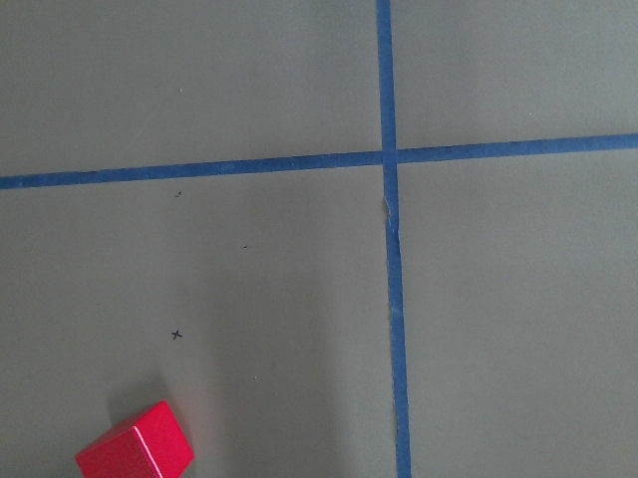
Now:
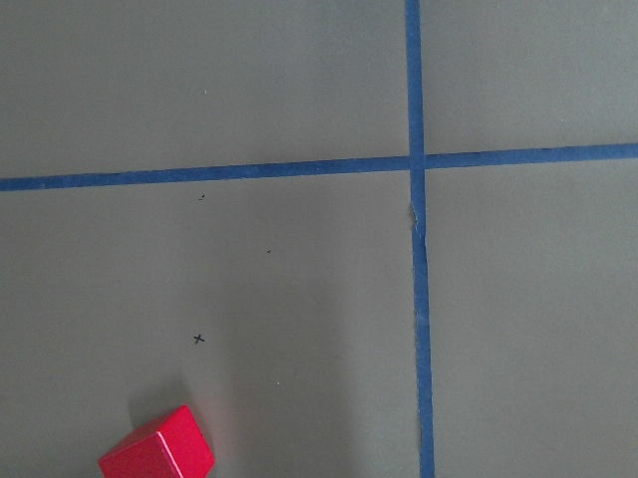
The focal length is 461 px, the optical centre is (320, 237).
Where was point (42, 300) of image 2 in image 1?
[20, 298]
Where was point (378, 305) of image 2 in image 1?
[353, 298]
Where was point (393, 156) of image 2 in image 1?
[366, 152]
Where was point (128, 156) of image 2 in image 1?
[105, 154]
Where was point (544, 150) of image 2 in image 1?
[513, 144]
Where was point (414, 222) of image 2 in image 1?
[387, 216]
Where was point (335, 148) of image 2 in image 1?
[309, 144]
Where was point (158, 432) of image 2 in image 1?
[134, 428]
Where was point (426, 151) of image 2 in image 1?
[398, 146]
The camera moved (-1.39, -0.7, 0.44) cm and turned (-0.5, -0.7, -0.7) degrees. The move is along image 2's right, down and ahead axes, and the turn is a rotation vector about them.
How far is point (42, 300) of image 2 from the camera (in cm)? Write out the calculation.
In image 1: (20, 298)
Lens distortion: small
Without the rotation = (20, 298) rotated by (0.5, 0.7, 0.7) degrees = (28, 290)
Disparity in x = 28 - 42 = -14 px
Pixels from centre = 28 - 320 = -292 px
Depth = (focal length · move right - pixels from centre · move ahead) / disparity = (461 · (-1.39) - (-292) · 0.44) / (-14) = (-640.79 - (-128.48)) / (-14) = -512.31 / (-14) = 36.6 cm
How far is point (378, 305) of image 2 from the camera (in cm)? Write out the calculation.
In image 1: (353, 298)
Lens distortion: small
Without the rotation = (353, 298) rotated by (0.5, 0.7, 0.7) degrees = (358, 294)
Disparity in x = 358 - 378 = -20 px
Pixels from centre = 358 - 320 = 38 px
Depth = (focal length · move right - pixels from centre · move ahead) / disparity = (461 · (-1.39) - 38 · 0.44) / (-20) = (-640.79 - 16.72) / (-20) = -657.51 / (-20) = 32.9 cm
